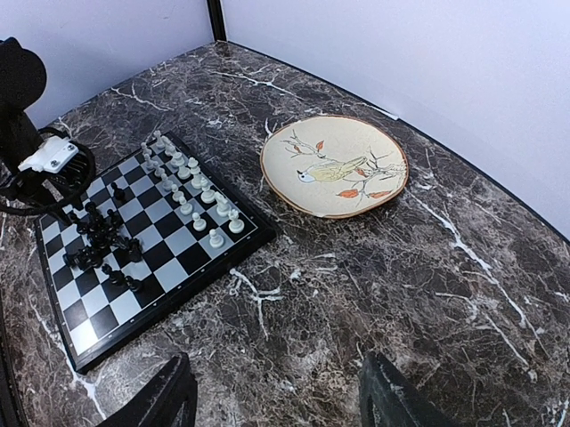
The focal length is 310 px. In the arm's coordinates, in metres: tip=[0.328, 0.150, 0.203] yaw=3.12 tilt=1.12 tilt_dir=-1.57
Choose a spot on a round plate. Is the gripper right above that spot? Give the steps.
Round plate: pixel (333, 166)
Where the gripper would land: (289, 403)
Error right in the picture ~ 0.066 m
Error up in the picture ~ 0.291 m
Picture right, in the arm's axes = (cos(yaw), sin(yaw)) = (cos(3.12), sin(3.12)) = (-1.000, 0.022)
Picture up, in the arm's axes = (-sin(yaw), cos(yaw)) = (-0.022, -1.000)
Move = error right * picture right + error up * picture up = 0.066 * (-1.000, 0.022) + 0.291 * (-0.022, -1.000) = (-0.072, -0.290) m
Target = tip + move = (0.328, 0.150) + (-0.072, -0.290) = (0.256, -0.140) m
Distance to move = sqrt((-0.072)**2 + (-0.290)**2) = 0.299 m
Lined up (within 0.02 m)? 0.299 >= 0.02, so no
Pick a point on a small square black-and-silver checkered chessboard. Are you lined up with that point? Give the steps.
Small square black-and-silver checkered chessboard: pixel (100, 315)
Where the gripper would land: (289, 403)
Error right in the picture ~ -0.210 m
Error up in the picture ~ 0.074 m
Picture right, in the arm's axes = (cos(yaw), sin(yaw)) = (cos(3.12), sin(3.12)) = (-1.000, 0.022)
Picture up, in the arm's axes = (-sin(yaw), cos(yaw)) = (-0.022, -1.000)
Move = error right * picture right + error up * picture up = -0.210 * (-1.000, 0.022) + 0.074 * (-0.022, -1.000) = (0.208, -0.079) m
Target = tip + move = (0.328, 0.150) + (0.208, -0.079) = (0.536, 0.071) m
Distance to move = sqrt(0.208**2 + (-0.079)**2) = 0.222 m
Lined up (within 0.02 m)? 0.222 >= 0.02, so no
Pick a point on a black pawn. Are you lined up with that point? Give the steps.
Black pawn: pixel (119, 195)
Where the gripper would land: (289, 403)
Error right in the picture ~ -0.236 m
Error up in the picture ~ 0.251 m
Picture right, in the arm's axes = (cos(yaw), sin(yaw)) = (cos(3.12), sin(3.12)) = (-1.000, 0.022)
Picture up, in the arm's axes = (-sin(yaw), cos(yaw)) = (-0.022, -1.000)
Move = error right * picture right + error up * picture up = -0.236 * (-1.000, 0.022) + 0.251 * (-0.022, -1.000) = (0.230, -0.256) m
Target = tip + move = (0.328, 0.150) + (0.230, -0.256) = (0.558, -0.106) m
Distance to move = sqrt(0.230**2 + (-0.256)**2) = 0.344 m
Lined up (within 0.02 m)? 0.344 >= 0.02, so no
